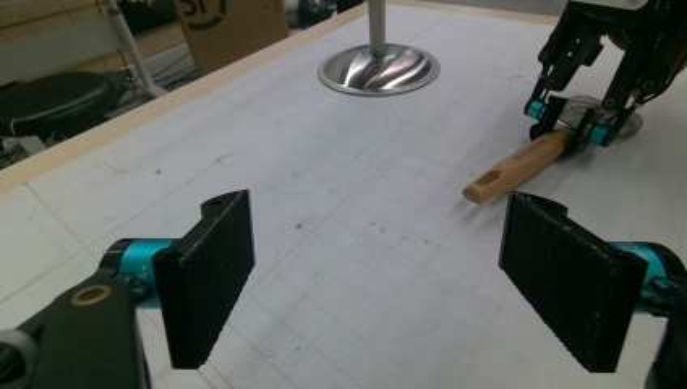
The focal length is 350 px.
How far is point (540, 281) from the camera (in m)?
0.083
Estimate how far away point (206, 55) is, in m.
1.791
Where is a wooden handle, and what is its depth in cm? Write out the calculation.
Position in the image: (509, 174)
Opposite edges: (510, 155), (525, 178)
Apparent span = √((525 - 510)² + (178 - 155)²) = 27 px
Physical span ≈ 2.0 cm
Distance = focal length · physical span / apparent span = 350 · 2.0 / 27 = 25.9 cm
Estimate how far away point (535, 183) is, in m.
0.266
